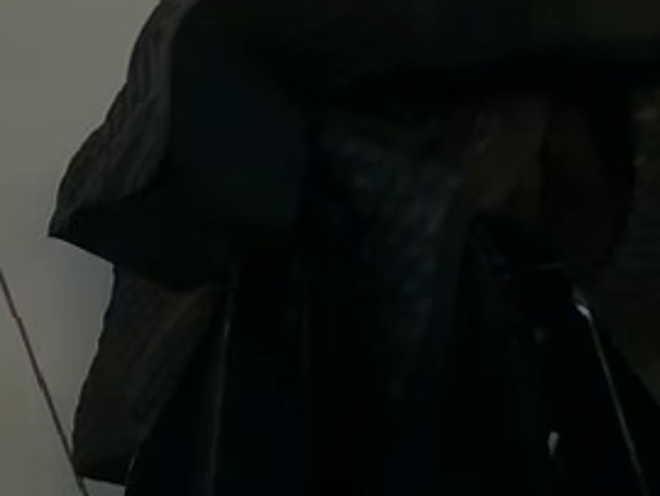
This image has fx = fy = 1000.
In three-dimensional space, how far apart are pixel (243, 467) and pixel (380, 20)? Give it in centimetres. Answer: 4.2 cm
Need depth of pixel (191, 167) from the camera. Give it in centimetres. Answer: 9.2 cm
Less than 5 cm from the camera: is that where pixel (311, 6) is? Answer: no
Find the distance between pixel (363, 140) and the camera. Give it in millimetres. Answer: 103 mm
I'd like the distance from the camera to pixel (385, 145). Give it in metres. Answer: 0.102 m
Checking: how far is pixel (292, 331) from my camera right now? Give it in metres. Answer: 0.094 m
